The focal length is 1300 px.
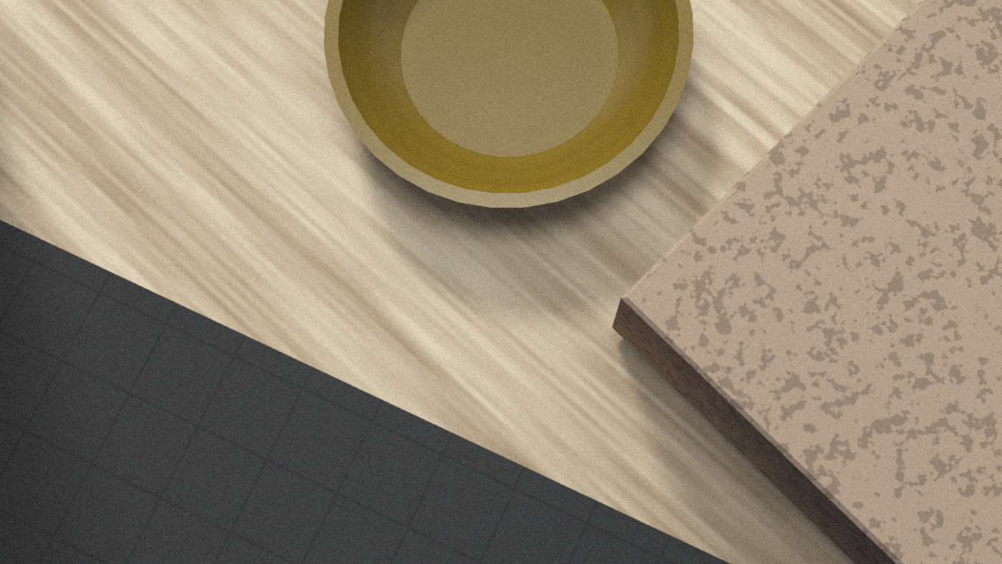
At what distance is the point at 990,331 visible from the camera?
0.776 ft

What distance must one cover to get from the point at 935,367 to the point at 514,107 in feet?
0.34

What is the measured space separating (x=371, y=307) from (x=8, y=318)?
7.7cm

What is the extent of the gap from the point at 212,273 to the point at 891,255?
0.454 feet

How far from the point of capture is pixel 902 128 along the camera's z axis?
0.24m

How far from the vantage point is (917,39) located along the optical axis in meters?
0.25

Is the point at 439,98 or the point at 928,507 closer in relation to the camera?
the point at 928,507

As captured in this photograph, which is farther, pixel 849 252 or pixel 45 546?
pixel 45 546

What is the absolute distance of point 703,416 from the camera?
26.8cm

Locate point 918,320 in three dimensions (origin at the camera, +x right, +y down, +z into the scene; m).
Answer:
(0.076, 0.007, 0.237)

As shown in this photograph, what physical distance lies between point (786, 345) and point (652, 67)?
0.07 m

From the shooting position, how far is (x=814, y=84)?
0.928 ft

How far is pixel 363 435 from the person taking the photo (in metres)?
0.27

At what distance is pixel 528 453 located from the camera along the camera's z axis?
0.27 metres

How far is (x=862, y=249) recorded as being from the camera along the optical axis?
0.24 meters

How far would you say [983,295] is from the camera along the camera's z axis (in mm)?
238

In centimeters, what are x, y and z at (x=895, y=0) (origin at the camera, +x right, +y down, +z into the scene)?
(8.7, -6.2, 28.7)

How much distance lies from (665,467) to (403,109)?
9.3 centimetres

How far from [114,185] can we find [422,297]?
0.236ft

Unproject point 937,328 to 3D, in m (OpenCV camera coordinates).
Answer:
(0.079, 0.009, 0.237)
